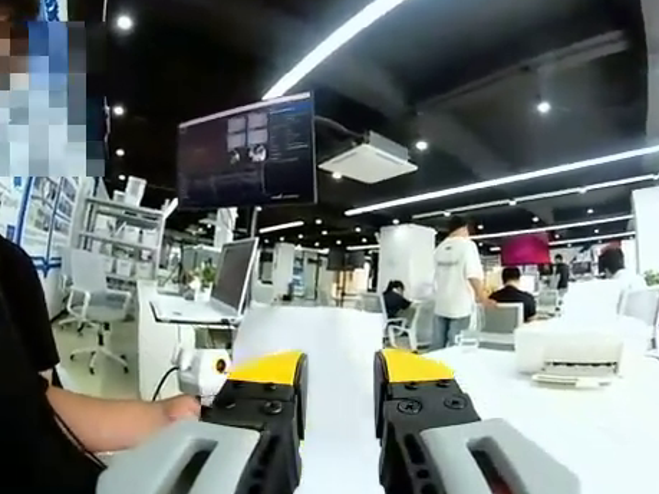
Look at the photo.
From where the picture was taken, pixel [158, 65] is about 2.24 m away.
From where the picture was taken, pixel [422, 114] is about 2.91 m away.
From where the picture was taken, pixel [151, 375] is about 1.51 m away.
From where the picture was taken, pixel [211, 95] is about 2.77 m away.
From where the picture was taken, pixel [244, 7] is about 1.71 m away.
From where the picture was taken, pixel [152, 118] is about 3.12 m away.
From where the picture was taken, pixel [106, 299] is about 2.22 m away.
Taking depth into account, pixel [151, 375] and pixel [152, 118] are 3.12 m apart.
